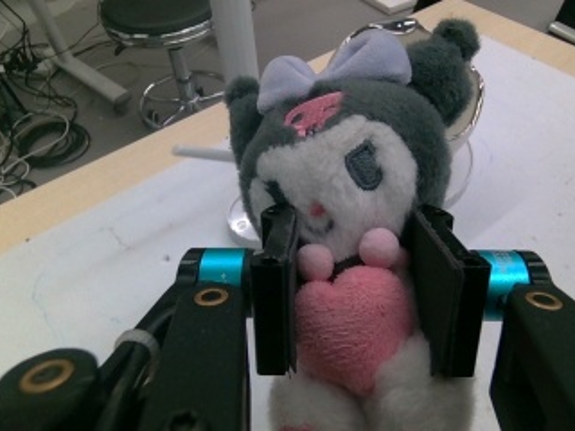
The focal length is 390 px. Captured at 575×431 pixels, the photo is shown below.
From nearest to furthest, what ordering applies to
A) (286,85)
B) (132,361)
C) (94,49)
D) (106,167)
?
(132,361) < (286,85) < (106,167) < (94,49)

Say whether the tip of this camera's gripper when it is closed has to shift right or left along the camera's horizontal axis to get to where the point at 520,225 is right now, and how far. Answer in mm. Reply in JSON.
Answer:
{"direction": "right", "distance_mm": 187}

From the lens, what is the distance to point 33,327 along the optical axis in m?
0.291

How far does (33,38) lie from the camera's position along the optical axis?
1.712 metres

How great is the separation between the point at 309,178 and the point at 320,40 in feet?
5.908

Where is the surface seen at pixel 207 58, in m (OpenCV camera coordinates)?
(-0.329, -0.655, 1.636)

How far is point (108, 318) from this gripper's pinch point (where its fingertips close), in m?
0.244

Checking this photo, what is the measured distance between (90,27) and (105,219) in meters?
1.887

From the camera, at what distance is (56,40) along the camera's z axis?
1.602m

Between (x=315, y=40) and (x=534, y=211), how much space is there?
5.159 ft

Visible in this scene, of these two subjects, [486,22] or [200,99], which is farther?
[200,99]

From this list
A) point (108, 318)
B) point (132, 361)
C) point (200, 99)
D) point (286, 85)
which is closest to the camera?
point (132, 361)

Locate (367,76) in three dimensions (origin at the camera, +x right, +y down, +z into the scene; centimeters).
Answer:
(2.0, -3.4, 9.4)

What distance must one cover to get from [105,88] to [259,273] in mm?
1633

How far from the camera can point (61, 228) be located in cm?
34.6

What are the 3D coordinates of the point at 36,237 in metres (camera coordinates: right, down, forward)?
(-0.211, 0.019, 0.341)

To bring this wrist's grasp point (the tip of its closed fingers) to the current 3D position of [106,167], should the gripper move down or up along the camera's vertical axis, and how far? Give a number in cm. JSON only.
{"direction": "up", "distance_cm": 5.6}

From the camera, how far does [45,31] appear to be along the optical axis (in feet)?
5.227

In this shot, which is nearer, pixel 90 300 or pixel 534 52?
pixel 90 300

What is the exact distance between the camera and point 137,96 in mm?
1521

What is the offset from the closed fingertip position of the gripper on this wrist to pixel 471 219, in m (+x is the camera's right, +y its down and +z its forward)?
(0.146, -0.002, 0.223)

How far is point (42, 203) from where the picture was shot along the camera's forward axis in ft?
1.269

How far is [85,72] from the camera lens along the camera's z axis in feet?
5.096

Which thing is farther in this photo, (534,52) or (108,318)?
(534,52)

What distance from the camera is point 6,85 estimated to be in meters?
1.375

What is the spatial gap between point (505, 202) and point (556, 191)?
0.054 metres

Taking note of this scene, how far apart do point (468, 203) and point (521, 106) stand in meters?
0.178
